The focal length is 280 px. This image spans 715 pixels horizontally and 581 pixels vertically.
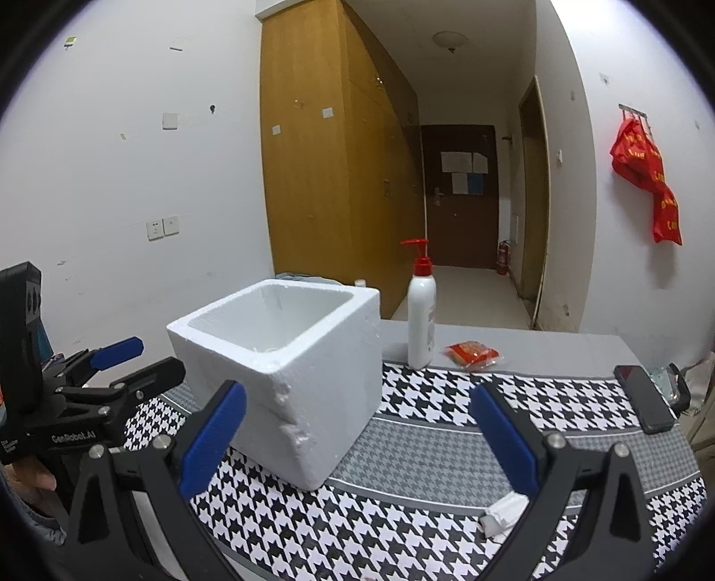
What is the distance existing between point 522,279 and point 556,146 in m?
1.537

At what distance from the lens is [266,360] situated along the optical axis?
7.13 inches

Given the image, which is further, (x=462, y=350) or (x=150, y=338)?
(x=150, y=338)

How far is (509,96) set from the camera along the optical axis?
214.9 centimetres

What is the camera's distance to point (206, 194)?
1165mm

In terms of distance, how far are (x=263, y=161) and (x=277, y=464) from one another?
68.30 inches

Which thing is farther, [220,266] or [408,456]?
[220,266]

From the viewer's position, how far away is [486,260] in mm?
3527

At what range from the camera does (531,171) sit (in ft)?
6.622

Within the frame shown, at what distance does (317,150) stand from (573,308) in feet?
5.480

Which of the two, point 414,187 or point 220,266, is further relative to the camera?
point 414,187

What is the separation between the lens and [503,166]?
2952 mm

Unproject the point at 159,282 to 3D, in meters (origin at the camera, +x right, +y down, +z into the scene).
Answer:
(-0.891, -0.099, 0.991)

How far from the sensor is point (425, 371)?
41.7 centimetres

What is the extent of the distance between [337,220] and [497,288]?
86.12 inches

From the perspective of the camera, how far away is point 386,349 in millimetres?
487

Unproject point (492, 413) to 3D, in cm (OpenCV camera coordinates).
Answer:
(5.0, 4.1, 8.8)

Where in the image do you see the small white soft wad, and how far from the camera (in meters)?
(503,514), 0.163 meters
